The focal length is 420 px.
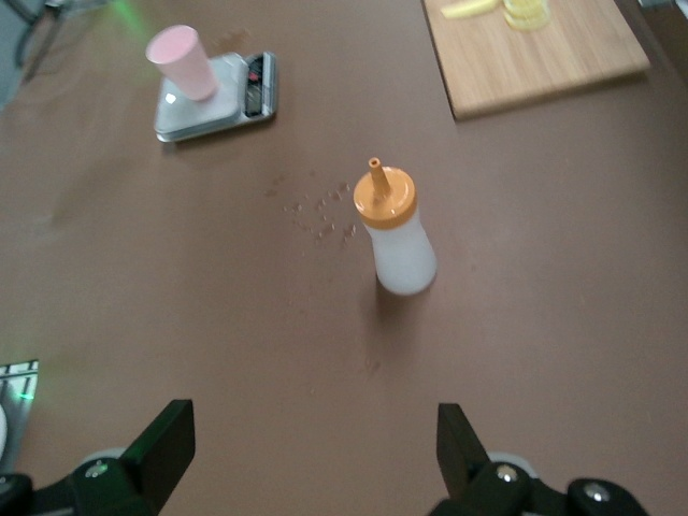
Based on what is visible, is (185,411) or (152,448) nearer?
(152,448)

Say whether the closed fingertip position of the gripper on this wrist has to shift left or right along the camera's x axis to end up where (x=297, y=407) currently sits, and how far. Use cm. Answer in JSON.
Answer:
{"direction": "left", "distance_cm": 4.4}

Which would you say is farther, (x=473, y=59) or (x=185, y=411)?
(x=473, y=59)

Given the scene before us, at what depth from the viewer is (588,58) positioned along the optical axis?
533 mm

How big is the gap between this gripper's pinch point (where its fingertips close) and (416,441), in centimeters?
28.8

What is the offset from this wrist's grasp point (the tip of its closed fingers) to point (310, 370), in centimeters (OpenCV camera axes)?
(-3.1, 6.5, 30.6)

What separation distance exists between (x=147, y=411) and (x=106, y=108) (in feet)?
1.919

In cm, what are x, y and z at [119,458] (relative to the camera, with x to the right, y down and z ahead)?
(-6.2, 5.5, 11.3)

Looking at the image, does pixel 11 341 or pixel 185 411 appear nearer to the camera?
pixel 185 411

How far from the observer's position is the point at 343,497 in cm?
40.8

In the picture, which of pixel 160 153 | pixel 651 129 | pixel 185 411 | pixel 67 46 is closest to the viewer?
pixel 185 411

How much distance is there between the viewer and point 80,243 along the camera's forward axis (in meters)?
0.647

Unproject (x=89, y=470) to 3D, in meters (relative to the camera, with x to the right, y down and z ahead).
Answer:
(-0.064, 0.053, 0.103)

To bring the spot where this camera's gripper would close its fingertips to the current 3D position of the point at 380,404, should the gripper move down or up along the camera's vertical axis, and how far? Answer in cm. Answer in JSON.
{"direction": "down", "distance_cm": 9.2}

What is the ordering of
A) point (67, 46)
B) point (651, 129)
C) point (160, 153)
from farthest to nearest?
point (67, 46) → point (160, 153) → point (651, 129)

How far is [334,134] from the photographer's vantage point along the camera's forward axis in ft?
1.996

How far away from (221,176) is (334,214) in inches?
7.99

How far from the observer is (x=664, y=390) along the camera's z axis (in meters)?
0.378

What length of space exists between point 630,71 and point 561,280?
11.75 inches

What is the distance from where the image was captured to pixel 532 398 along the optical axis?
402 mm

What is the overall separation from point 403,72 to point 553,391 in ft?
1.586

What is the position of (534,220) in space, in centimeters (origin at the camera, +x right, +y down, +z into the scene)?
(21.6, -4.5, 47.7)

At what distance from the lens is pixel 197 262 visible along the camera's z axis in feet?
1.883

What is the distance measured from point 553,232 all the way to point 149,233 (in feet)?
1.796

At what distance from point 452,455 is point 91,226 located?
695 millimetres

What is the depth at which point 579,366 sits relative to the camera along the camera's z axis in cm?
40.4

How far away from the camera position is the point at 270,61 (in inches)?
26.79
